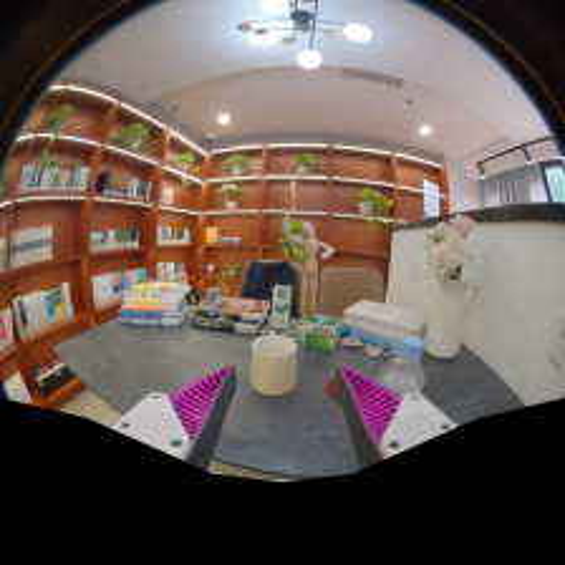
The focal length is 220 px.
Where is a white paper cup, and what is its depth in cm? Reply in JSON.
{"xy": [273, 356], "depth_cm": 34.0}
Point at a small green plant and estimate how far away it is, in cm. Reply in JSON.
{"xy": [243, 165], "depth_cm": 237.8}
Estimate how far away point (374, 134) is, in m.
2.03
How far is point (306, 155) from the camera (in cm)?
224.3
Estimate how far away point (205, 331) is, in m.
0.60
